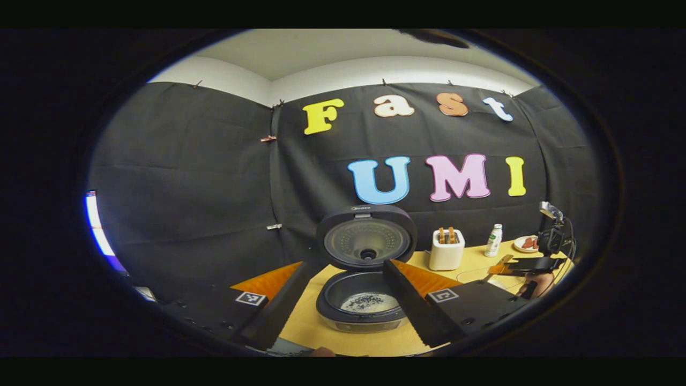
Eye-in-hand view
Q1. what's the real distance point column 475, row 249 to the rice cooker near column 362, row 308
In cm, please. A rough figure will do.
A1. It's about 78 cm.

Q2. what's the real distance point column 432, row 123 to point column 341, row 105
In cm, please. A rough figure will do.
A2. It's about 58 cm.

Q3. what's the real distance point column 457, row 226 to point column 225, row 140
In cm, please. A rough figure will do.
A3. It's about 143 cm.

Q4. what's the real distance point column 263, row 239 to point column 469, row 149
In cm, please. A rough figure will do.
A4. It's about 138 cm.

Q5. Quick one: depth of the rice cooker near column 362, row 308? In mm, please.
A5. The camera is 360 mm from the rice cooker near column 362, row 308.

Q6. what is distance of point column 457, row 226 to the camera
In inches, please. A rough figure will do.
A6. Approximately 30 in.

